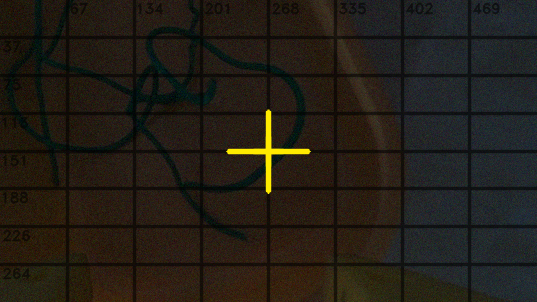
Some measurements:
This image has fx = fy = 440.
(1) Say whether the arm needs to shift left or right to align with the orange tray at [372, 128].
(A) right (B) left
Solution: (A)
